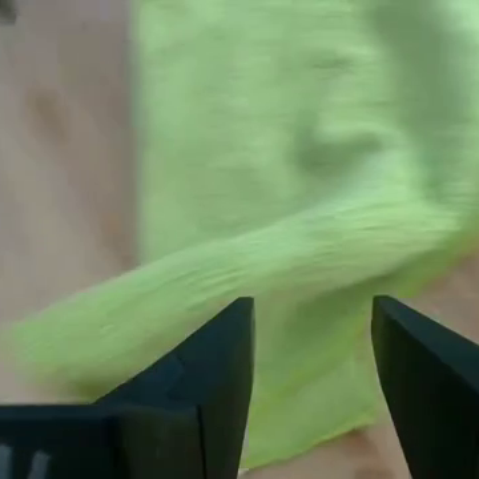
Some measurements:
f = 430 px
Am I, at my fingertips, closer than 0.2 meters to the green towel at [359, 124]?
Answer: Yes
